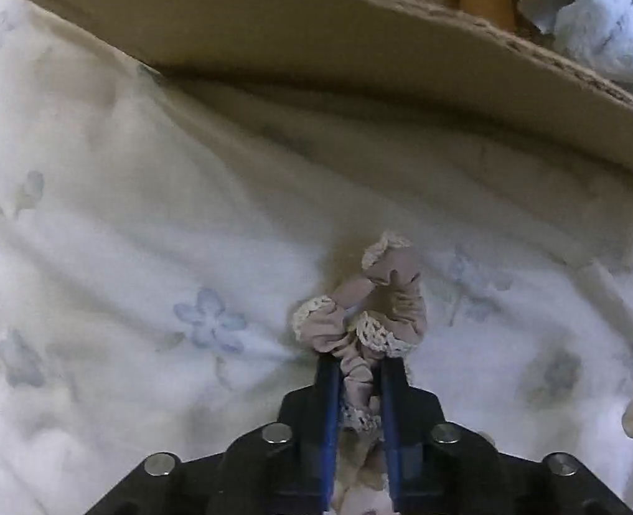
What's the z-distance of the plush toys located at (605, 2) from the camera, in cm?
7.2 centimetres

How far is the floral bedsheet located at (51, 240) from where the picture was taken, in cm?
10.4 centimetres

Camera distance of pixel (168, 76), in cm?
11.0 centimetres

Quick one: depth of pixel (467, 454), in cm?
6.7 centimetres

